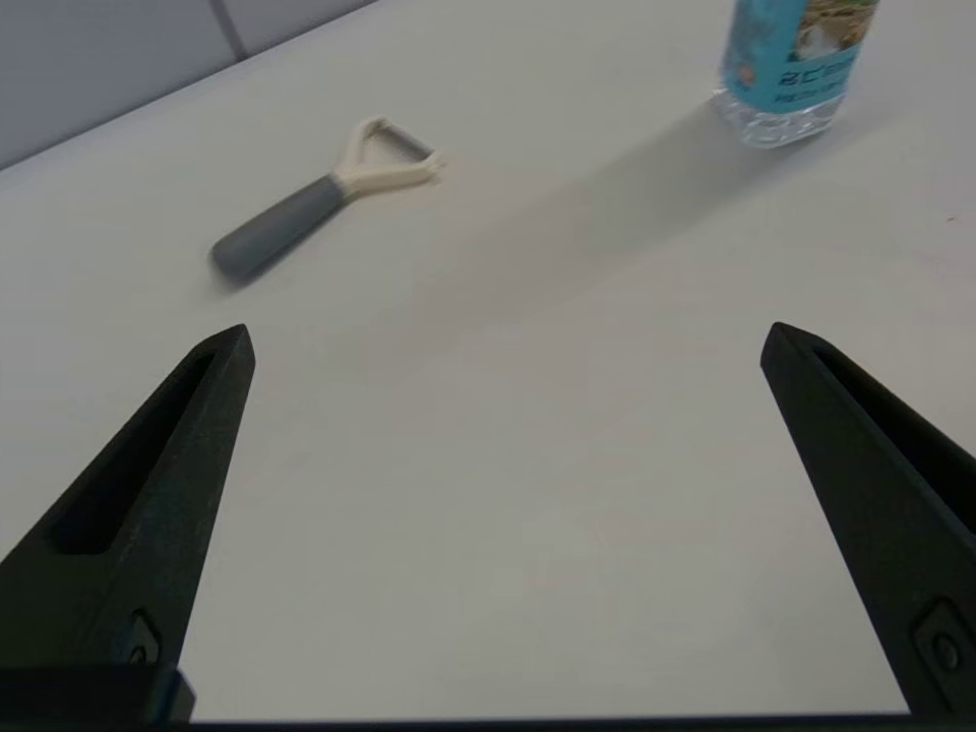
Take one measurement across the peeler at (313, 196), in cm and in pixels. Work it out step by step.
Real size ~ 14.2 cm
Edge pixels: (211, 254), (417, 139)
Size in the image = sqrt((417 - 211)**2 + (254 - 139)**2) = 236 px
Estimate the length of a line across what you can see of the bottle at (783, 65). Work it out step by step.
Real size ~ 6.1 cm
Edge pixels: (726, 51), (846, 81)
Size in the image = sqrt((846 - 726)**2 + (81 - 51)**2) = 124 px
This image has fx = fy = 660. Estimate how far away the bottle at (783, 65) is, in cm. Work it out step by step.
Distance from the camera = focal length * real size / size in the image = 660 * 6.1 / 124 = 32.5 cm
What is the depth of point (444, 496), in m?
0.288
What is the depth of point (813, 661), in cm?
23.6
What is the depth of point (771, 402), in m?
0.288
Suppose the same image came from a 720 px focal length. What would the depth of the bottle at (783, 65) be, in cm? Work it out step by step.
Distance from the camera = focal length * real size / size in the image = 720 * 6.1 / 124 = 35.4 cm
